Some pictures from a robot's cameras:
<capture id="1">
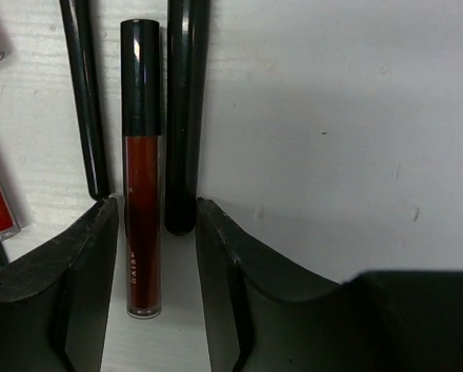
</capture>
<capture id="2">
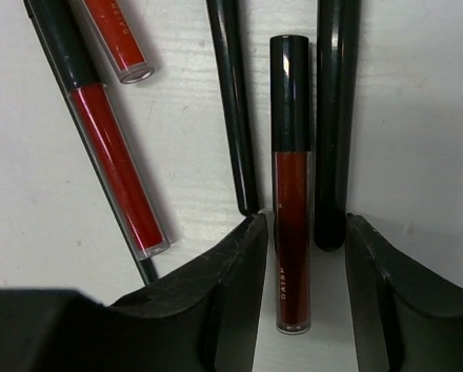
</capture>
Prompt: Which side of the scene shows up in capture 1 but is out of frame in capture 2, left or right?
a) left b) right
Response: b

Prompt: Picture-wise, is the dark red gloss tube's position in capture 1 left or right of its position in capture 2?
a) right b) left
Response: b

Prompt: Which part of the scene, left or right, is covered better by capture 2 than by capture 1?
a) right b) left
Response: b

